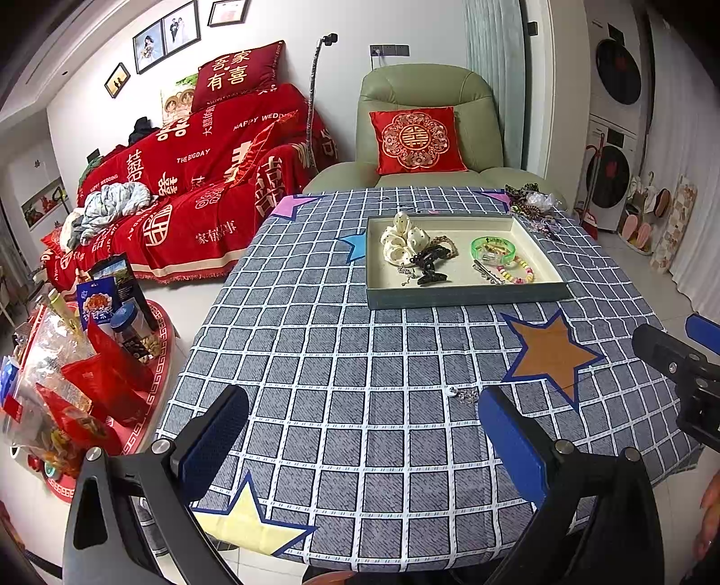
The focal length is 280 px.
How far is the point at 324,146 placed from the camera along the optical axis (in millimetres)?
1494

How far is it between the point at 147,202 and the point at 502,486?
2.178 m

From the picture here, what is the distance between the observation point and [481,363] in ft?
0.926

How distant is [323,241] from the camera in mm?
500

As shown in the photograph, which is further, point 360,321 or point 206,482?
point 360,321

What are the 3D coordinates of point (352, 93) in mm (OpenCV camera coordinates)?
(-73, -1410, 1425)

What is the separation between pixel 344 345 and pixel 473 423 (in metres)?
0.167

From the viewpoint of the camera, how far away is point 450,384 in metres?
0.270

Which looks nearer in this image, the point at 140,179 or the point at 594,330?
the point at 594,330

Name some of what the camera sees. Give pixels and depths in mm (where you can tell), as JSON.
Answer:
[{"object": "cream scrunchie", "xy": [403, 239], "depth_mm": 435}, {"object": "beaded bracelet", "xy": [517, 270]}, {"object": "red-covered sofa", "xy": [189, 181], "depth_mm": 1463}, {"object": "red side table", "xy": [164, 330], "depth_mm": 661}, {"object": "shallow grey tray", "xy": [463, 299], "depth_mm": 340}, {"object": "green bangle", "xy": [494, 249]}]

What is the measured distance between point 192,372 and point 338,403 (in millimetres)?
196

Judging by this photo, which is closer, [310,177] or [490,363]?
[490,363]

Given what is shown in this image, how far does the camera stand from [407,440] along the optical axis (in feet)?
0.764

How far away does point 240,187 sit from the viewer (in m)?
1.112

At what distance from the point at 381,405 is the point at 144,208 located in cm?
200.8

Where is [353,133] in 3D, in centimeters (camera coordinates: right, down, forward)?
(-6.2, -117.2, 160.1)

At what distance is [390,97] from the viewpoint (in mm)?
1152

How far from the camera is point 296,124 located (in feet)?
3.635
